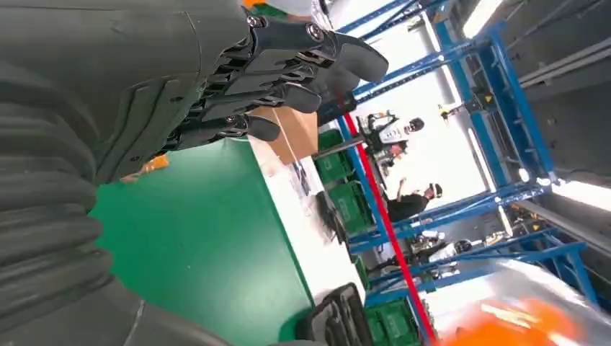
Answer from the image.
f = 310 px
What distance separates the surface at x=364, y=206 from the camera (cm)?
225.5cm
